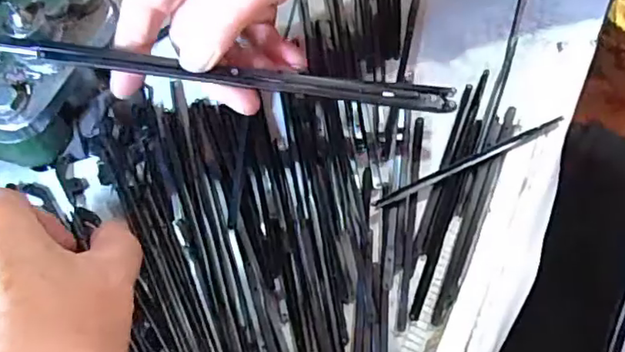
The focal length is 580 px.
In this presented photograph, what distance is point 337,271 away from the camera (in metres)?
0.246

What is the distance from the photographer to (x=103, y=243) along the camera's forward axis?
216 millimetres

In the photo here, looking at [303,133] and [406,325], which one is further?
[303,133]

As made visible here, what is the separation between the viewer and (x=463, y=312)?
0.236 meters

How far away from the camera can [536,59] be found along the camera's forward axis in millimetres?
289

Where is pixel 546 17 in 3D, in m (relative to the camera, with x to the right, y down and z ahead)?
(0.121, -0.082, 0.301)

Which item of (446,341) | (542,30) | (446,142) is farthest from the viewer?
(542,30)

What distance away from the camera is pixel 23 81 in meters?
0.254

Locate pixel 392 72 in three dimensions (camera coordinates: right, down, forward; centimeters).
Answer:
(4.0, -5.1, 28.8)

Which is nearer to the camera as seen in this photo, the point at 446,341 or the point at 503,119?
the point at 446,341

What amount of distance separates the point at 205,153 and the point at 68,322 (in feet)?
0.395

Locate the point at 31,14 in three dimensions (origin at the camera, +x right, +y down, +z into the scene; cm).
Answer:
(-11.7, -6.7, 23.9)

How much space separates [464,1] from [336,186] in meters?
0.127

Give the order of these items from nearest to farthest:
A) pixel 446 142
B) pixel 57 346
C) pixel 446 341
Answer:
1. pixel 57 346
2. pixel 446 341
3. pixel 446 142

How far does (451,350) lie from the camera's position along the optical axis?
0.229m

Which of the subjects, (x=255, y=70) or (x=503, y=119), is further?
(x=503, y=119)

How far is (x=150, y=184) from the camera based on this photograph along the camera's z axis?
26.8cm

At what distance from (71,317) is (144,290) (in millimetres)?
77

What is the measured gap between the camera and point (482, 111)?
276 millimetres

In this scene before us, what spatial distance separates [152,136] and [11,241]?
113mm

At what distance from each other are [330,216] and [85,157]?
12.4 centimetres

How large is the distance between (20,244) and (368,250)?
137mm

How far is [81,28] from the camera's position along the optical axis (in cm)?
26.7
